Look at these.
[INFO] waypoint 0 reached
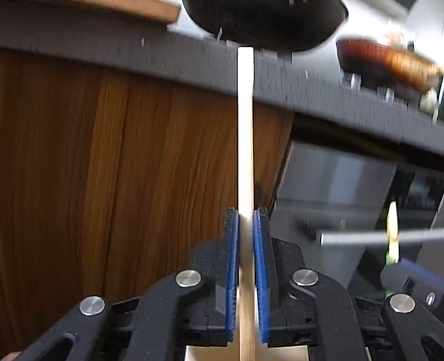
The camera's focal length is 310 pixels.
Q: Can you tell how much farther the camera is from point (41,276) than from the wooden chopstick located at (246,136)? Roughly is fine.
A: It's 20 cm deeper.
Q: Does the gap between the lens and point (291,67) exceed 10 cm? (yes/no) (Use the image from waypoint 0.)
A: Yes
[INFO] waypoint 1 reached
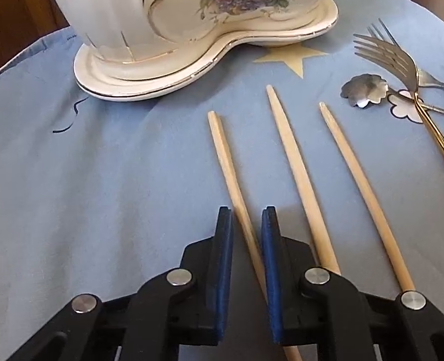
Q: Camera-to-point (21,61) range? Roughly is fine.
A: Its depth is about 20 cm.
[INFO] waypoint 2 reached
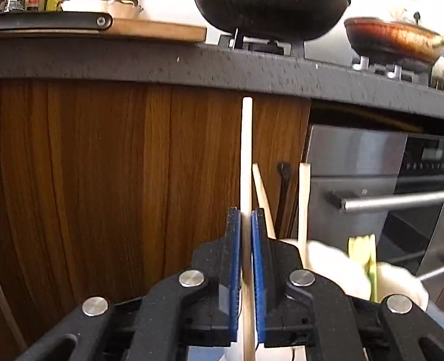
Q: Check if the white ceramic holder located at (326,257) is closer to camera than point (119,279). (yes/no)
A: Yes
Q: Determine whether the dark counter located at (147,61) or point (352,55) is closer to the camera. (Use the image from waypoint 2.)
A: Looks like the dark counter located at (147,61).
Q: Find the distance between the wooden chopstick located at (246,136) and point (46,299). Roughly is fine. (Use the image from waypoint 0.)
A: Estimated: 37 cm.
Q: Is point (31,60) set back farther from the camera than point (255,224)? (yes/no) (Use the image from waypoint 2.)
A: Yes
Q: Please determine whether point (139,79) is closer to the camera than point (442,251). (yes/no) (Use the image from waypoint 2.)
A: Yes
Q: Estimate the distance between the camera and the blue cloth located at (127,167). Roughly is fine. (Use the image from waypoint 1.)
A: Looks like 15 cm.
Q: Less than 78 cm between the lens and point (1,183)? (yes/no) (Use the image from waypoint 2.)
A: Yes
